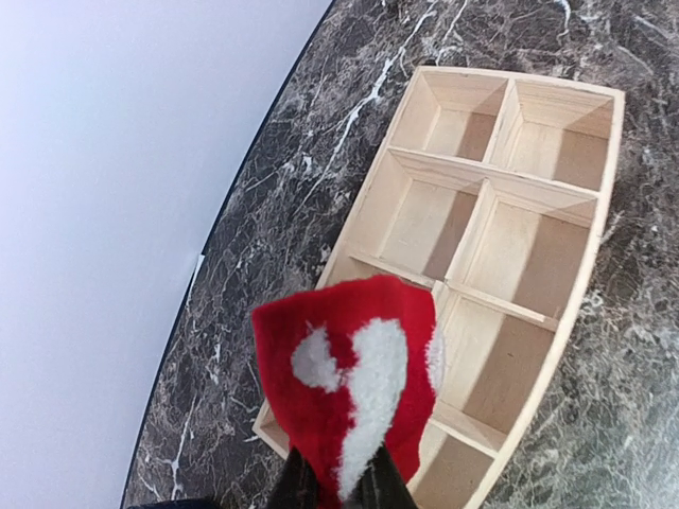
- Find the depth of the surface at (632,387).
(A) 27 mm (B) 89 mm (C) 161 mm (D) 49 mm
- (C)
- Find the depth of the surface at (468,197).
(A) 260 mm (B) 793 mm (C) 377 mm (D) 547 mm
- (A)
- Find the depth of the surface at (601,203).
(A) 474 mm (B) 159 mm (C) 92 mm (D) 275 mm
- (B)
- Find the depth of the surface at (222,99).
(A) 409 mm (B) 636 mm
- (A)
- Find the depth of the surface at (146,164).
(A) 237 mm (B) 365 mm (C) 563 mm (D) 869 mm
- (B)
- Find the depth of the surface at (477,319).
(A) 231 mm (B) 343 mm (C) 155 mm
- (A)
